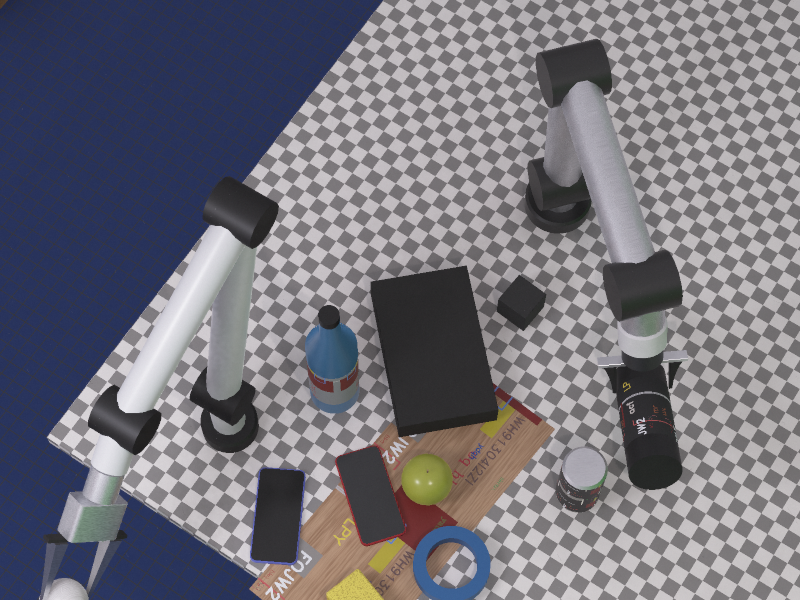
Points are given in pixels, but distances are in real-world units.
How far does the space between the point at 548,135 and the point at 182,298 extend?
2.258ft

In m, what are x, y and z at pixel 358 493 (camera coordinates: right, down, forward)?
(-0.062, 0.289, 2.717)

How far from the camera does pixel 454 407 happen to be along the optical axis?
2.728m

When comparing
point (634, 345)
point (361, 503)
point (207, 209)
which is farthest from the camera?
point (361, 503)

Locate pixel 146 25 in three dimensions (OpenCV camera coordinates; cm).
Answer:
(-56.8, -61.5, 406.8)

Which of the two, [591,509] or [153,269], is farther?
[153,269]

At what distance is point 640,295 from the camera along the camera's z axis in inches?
97.17

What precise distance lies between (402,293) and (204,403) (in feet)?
1.237

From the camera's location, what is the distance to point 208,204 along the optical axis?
2.257m

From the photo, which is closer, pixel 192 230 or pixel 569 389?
pixel 569 389

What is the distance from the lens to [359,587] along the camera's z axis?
263.0 cm

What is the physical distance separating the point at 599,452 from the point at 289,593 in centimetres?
49.9

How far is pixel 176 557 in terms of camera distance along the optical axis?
3589mm

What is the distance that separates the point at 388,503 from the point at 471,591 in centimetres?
18.4

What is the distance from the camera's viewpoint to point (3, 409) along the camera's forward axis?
146.01 inches

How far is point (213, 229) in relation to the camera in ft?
7.457

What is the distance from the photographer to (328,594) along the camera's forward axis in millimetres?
2626
